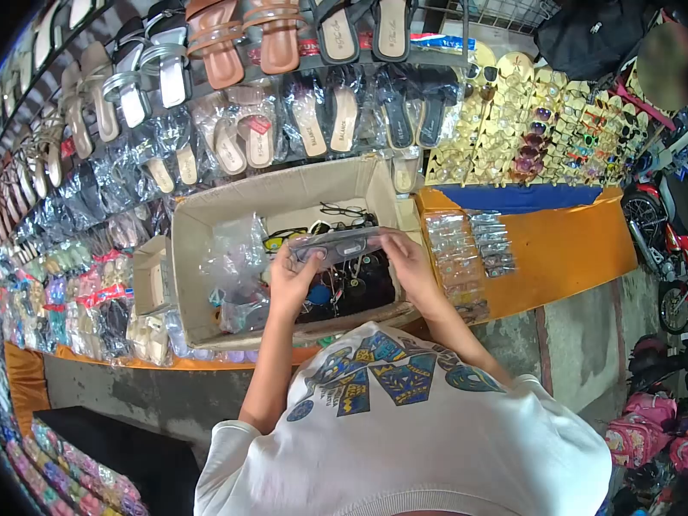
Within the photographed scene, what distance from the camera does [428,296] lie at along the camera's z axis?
1.332 feet

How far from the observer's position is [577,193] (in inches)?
35.46

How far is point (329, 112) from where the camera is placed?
48.6 cm

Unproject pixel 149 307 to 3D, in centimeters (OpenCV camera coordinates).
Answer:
(-66.6, 16.0, 71.1)

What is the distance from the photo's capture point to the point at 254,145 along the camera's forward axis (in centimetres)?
52.8

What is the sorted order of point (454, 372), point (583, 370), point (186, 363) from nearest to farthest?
point (454, 372) → point (186, 363) → point (583, 370)

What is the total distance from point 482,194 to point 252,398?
3.327 ft

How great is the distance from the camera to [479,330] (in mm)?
1440

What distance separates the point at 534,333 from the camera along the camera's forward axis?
1.423 meters

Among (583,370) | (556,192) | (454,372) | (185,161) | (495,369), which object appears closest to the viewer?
(454,372)

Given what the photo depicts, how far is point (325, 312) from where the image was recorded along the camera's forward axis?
26.25 inches

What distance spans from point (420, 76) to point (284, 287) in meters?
0.496

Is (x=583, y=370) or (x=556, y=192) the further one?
(x=583, y=370)

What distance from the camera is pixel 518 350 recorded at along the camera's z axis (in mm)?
1404

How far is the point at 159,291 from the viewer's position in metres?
0.744

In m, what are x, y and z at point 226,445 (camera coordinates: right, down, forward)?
(-0.167, 0.256, 0.270)

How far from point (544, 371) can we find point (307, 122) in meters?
1.960

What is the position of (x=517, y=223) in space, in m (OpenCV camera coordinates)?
(0.676, -0.140, 0.867)

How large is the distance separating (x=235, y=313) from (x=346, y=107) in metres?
0.538

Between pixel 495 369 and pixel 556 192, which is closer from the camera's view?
pixel 495 369

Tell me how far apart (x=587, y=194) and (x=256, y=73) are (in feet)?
4.885

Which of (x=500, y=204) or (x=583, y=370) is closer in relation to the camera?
(x=500, y=204)

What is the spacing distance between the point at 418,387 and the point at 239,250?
54.4cm
